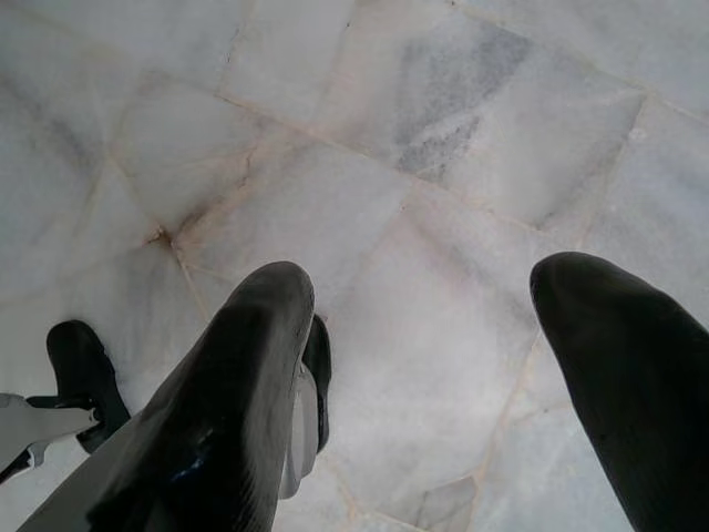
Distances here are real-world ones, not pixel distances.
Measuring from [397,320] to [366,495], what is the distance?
0.826ft

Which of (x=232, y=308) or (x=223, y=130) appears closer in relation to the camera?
(x=232, y=308)

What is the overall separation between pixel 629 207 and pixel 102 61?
77.3 cm

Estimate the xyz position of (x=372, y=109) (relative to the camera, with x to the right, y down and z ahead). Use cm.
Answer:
(2.4, -21.3, 62.9)

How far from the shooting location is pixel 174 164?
62.9 cm

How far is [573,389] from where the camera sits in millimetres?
86

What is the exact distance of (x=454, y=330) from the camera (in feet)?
2.065

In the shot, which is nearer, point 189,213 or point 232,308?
point 232,308

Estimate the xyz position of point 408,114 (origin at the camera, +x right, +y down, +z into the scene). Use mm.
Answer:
(73, -205, 629)

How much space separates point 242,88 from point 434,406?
0.523 metres

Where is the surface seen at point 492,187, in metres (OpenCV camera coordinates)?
(0.192, -0.103, 0.629)

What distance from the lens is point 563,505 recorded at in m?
0.624

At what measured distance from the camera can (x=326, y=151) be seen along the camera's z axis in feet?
2.066

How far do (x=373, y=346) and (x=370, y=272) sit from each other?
0.343 feet

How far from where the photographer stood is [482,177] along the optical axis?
629 mm

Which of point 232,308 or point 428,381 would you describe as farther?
point 428,381

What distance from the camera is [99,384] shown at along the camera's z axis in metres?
0.602

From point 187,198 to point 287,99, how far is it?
0.650 feet

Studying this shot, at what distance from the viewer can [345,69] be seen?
628 millimetres

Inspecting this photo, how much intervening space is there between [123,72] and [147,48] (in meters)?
0.049

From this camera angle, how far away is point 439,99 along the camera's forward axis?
62.9cm
